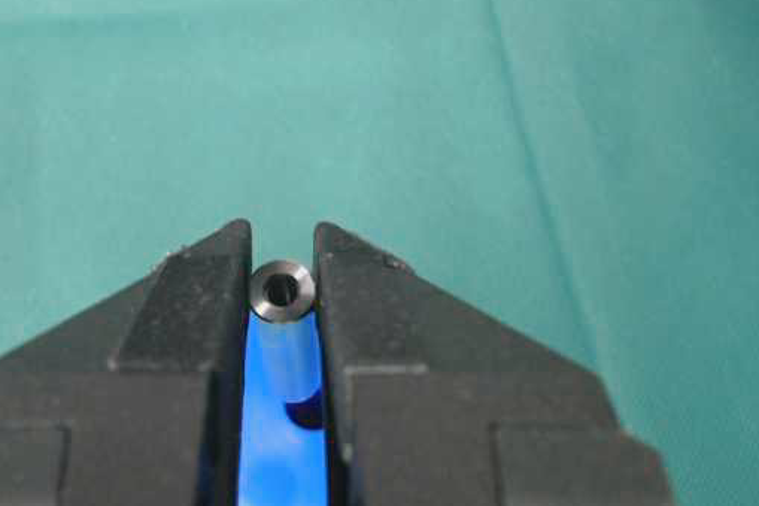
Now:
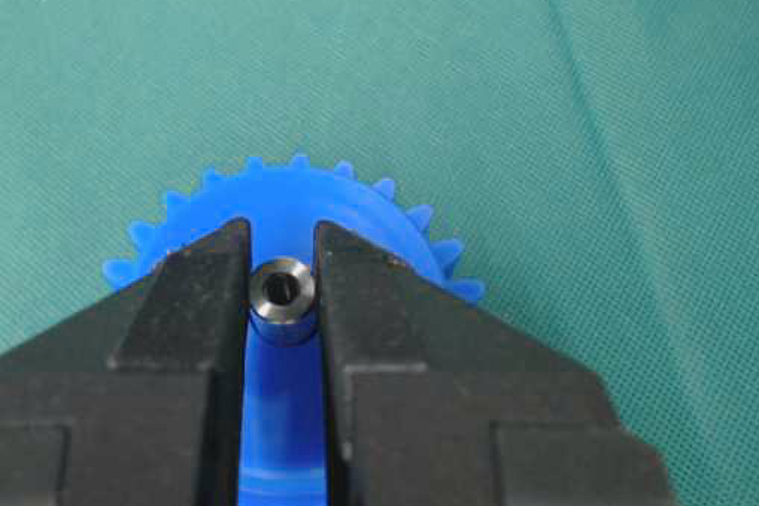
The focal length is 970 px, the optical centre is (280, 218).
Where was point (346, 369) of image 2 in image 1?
on the gripper
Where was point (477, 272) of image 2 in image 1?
hidden
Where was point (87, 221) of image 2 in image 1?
hidden
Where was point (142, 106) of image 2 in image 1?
[193, 229]
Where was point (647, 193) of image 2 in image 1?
[602, 310]
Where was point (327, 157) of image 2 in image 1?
hidden
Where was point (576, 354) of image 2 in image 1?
hidden
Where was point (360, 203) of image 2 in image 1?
hidden
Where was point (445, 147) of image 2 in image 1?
[439, 268]
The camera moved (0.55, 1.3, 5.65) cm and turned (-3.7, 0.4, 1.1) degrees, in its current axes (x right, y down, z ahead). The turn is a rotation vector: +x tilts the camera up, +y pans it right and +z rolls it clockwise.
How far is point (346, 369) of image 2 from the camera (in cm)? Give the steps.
Same point in image 1: it moves with the camera, so can't triangulate
Depth ≈ 10.2 cm
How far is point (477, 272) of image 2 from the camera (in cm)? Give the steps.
Same point in image 1: hidden, so can't triangulate
Depth ≈ 22.5 cm
